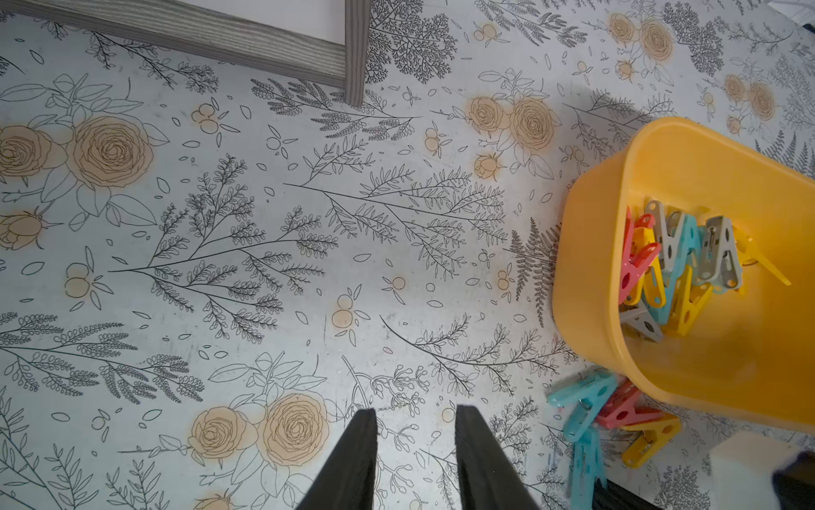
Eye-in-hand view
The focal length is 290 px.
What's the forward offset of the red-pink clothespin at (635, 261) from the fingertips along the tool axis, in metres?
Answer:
The approach depth from the fingertips to the red-pink clothespin at (635, 261) is about 0.125 metres.
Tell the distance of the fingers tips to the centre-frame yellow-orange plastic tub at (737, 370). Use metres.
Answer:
The straight-line distance between the gripper tips and the centre-frame yellow-orange plastic tub at (737, 370) is 0.329 metres.
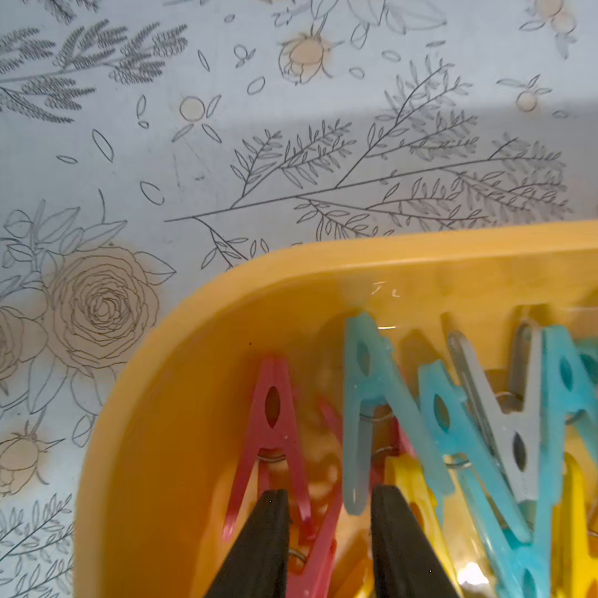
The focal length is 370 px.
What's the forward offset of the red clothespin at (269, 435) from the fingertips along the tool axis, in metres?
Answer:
The approach depth from the fingertips to the red clothespin at (269, 435) is about 0.023 metres.
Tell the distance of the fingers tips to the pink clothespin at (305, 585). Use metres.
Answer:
The straight-line distance between the gripper tips and the pink clothespin at (305, 585) is 0.037 metres.
